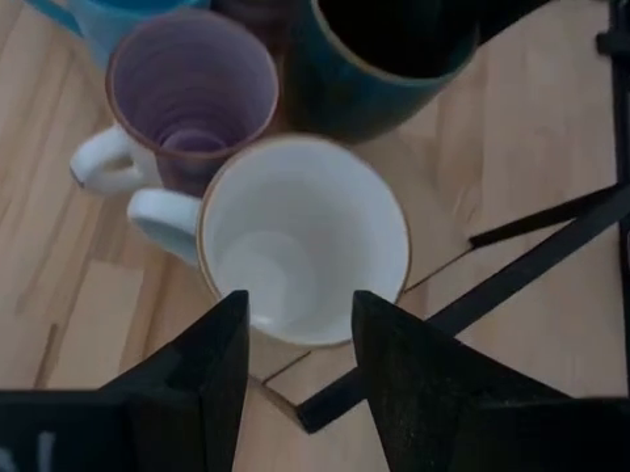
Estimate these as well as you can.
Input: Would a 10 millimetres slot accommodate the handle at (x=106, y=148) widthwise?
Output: no
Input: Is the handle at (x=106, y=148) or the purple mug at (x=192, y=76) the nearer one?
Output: the handle
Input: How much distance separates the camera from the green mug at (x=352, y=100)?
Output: 245 millimetres
